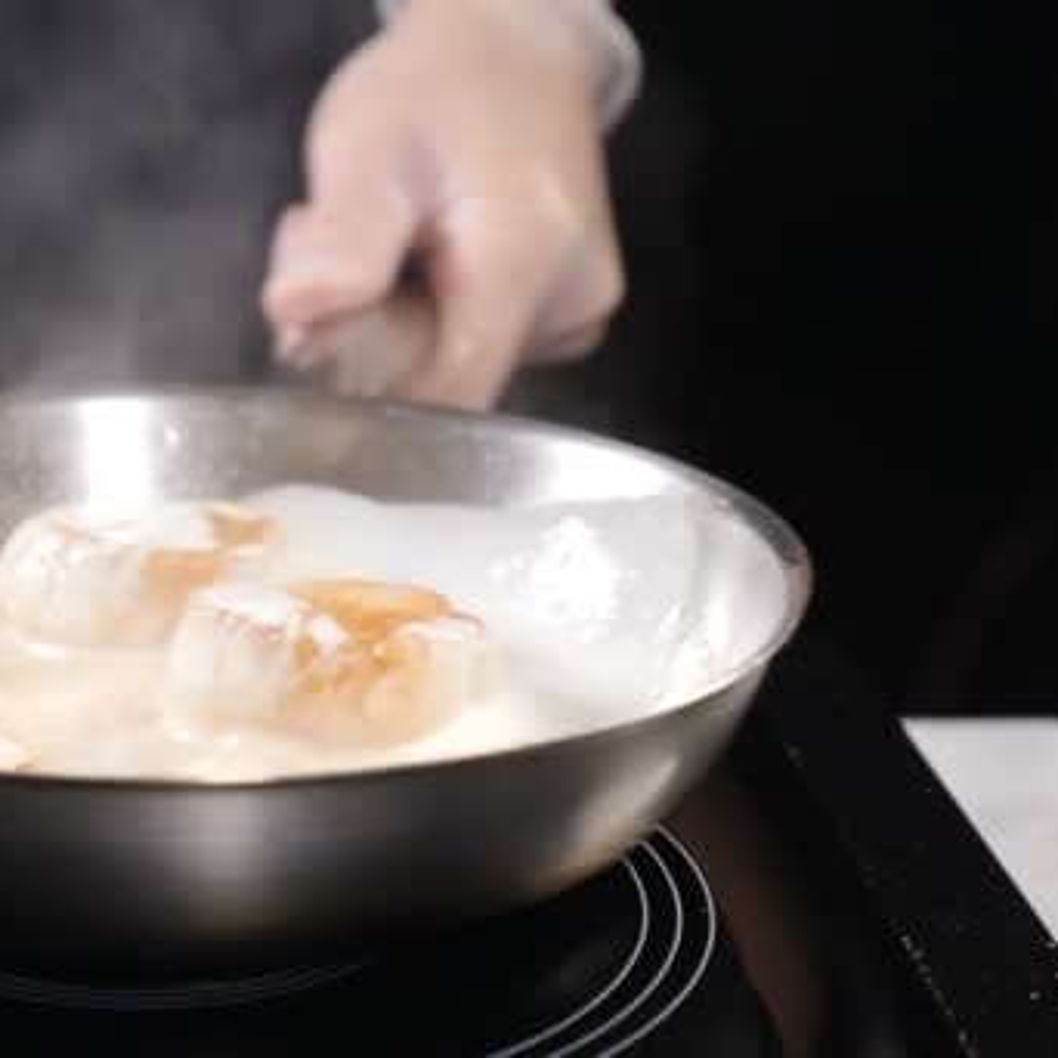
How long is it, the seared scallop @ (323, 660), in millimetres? 62 millimetres
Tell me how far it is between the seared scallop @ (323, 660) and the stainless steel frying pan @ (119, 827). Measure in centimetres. 8.7 centimetres
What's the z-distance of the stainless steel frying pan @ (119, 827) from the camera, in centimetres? 59.6 centimetres
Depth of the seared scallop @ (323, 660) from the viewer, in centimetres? 66.9 centimetres
